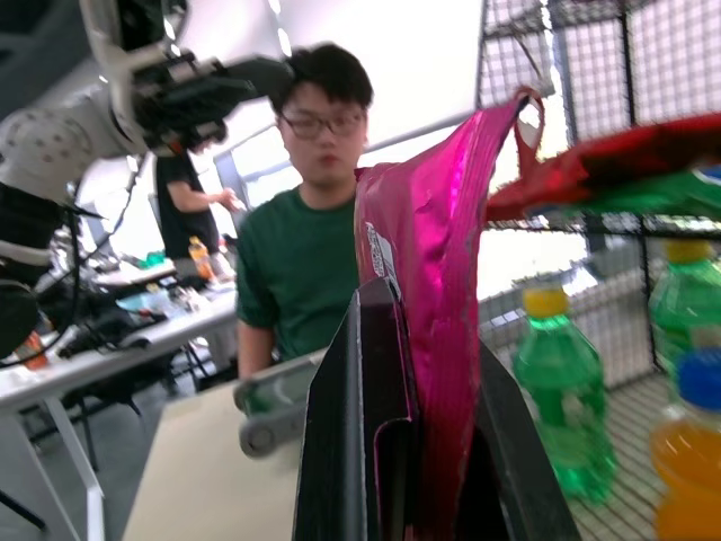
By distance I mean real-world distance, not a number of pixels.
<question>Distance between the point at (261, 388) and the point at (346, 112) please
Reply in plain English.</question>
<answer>The point at (261, 388) and the point at (346, 112) sit about 50.9 cm from each other.</answer>
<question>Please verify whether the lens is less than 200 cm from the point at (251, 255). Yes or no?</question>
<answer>yes</answer>
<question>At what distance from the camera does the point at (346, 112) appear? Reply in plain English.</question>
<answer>Relative to the camera, the point at (346, 112) sits at a depth of 78.3 cm.</answer>
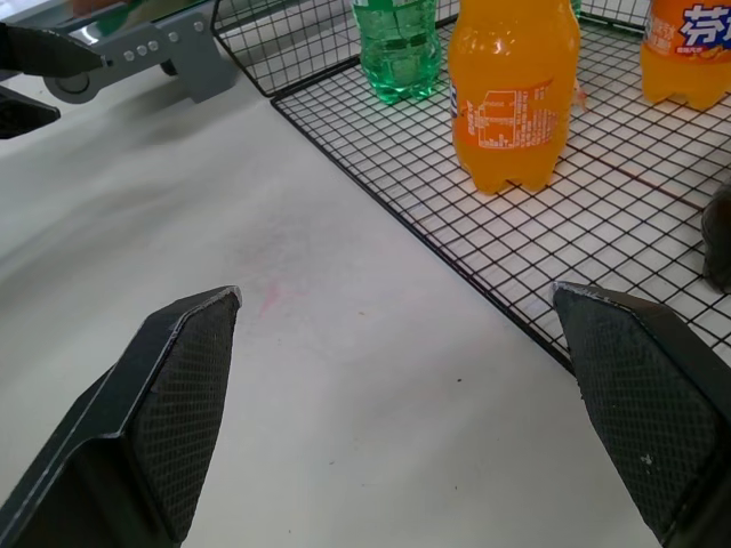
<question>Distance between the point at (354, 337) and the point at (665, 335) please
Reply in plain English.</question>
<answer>The point at (354, 337) and the point at (665, 335) sit about 15.0 cm from each other.</answer>
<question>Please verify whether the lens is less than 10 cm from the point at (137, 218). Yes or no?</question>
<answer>no</answer>
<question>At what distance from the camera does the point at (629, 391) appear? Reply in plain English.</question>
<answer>Relative to the camera, the point at (629, 391) sits at a depth of 7.5 cm.</answer>
